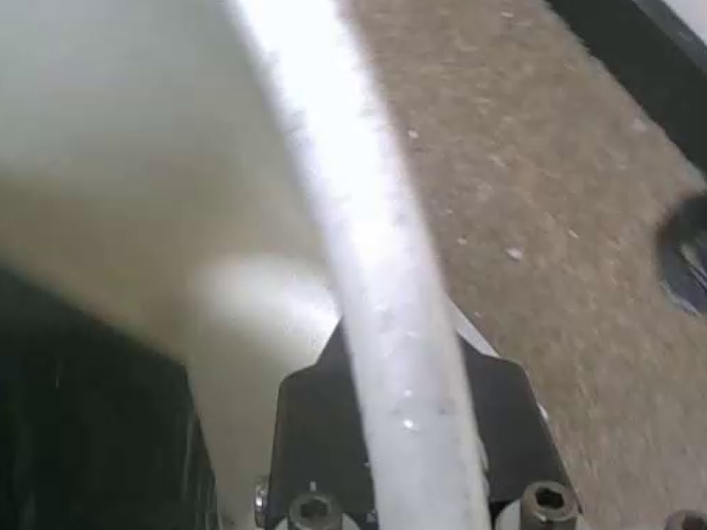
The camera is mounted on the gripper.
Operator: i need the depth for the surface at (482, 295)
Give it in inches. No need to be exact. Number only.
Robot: 17
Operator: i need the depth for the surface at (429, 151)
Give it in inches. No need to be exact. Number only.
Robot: 18
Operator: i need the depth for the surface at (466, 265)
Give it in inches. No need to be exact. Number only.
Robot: 17
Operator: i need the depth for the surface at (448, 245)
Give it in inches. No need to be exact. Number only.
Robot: 17
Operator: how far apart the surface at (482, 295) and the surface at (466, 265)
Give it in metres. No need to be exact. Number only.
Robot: 0.02
